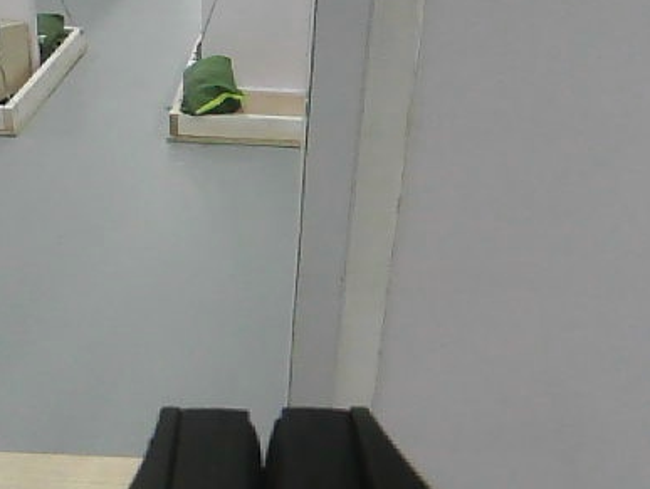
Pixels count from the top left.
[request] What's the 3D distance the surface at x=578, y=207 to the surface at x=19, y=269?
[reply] 170.6 centimeters.
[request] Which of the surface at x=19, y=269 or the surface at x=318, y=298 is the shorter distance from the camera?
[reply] The surface at x=318, y=298.
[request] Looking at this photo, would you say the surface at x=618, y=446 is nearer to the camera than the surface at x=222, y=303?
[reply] Yep.
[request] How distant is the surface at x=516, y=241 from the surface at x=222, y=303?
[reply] 142.5 centimeters.
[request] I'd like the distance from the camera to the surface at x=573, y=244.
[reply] 53.2 centimeters.
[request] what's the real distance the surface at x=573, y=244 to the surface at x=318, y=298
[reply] 16.1 centimeters.
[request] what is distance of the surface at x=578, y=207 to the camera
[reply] 52.0 centimeters.
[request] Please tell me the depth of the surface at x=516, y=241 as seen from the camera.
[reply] 52.9 centimeters.
